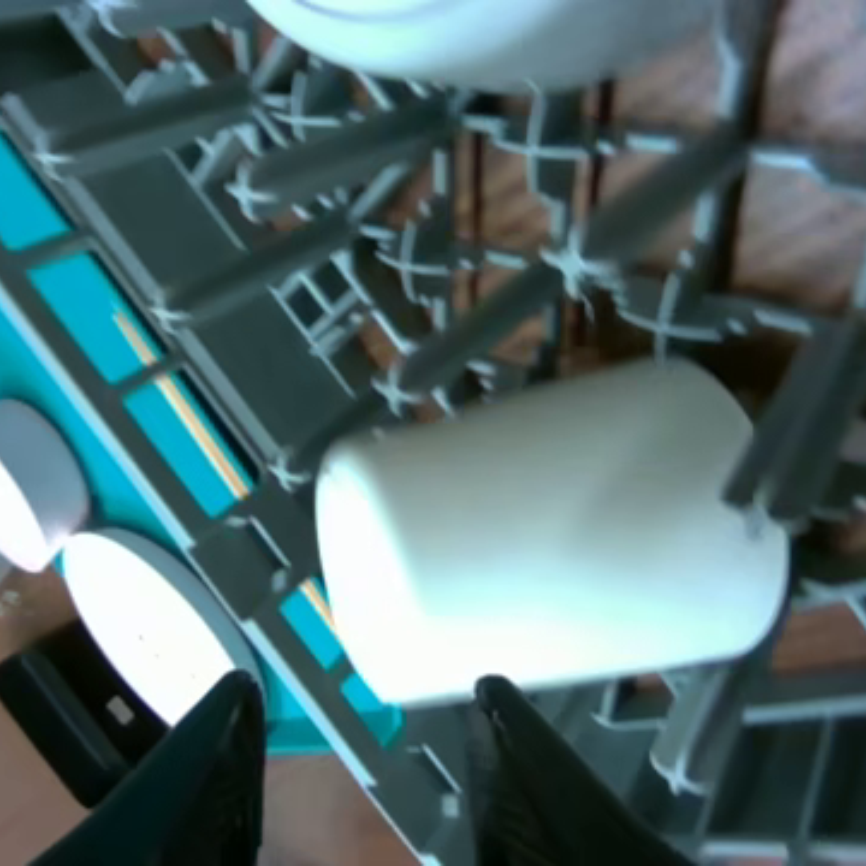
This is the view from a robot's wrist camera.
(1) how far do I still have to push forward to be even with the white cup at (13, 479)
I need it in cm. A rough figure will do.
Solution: 33
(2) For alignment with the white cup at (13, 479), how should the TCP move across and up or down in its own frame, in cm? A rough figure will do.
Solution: 21 left / 15 down
